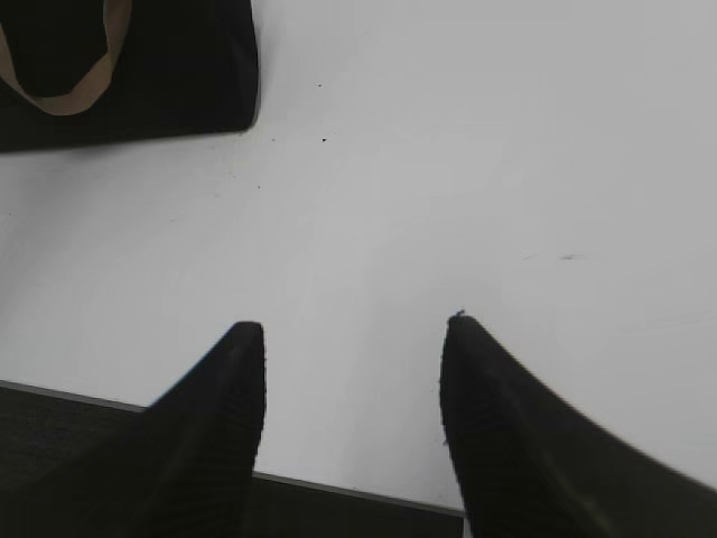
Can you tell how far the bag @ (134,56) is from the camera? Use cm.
39.0 cm
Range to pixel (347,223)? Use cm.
38.8 cm
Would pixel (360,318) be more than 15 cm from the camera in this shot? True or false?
true
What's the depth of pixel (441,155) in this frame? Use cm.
42.2 cm
